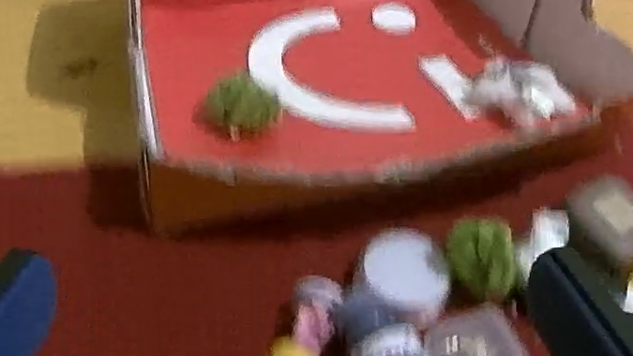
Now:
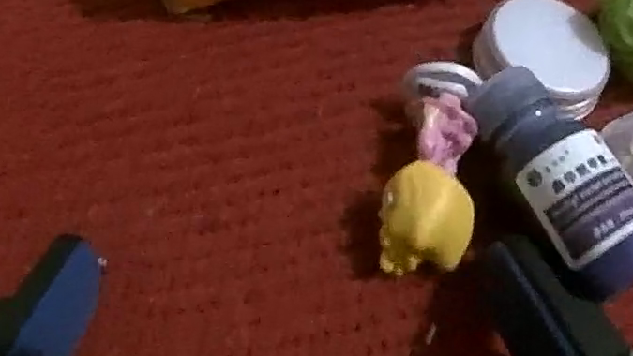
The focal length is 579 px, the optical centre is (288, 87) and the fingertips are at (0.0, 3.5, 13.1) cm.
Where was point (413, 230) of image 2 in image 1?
out of view
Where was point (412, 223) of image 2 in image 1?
out of view
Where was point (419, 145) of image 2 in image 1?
[293, 333]
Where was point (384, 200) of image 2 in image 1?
out of view
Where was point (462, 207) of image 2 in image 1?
out of view
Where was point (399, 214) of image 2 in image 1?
out of view
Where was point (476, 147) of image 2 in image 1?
[335, 336]
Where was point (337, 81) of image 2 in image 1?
[255, 289]
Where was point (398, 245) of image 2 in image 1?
out of view
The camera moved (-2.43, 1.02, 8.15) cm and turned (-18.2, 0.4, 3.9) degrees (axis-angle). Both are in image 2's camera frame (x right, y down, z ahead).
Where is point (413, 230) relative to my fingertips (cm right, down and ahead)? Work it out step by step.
In image 1: out of view, so can't triangulate
Depth: about 11.1 cm
Right of the camera: about 2.5 cm
Down from the camera: about 2.9 cm
Offset = (right, down, depth) - fingertips = (2.5, 2.9, 11.1) - (0.0, 3.5, 13.1) = (2.5, -0.6, -2.0) cm
Between the fingers? maybe
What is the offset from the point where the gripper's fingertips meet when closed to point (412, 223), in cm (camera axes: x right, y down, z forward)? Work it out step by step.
In image 1: out of view, so can't triangulate
Depth: about 11.1 cm
Right of the camera: about 2.5 cm
Down from the camera: about 2.7 cm
Offset = (right, down, depth) - fingertips = (2.5, 2.7, 11.1) - (0.0, 3.5, 13.1) = (2.5, -0.8, -2.0) cm
Between the fingers? maybe
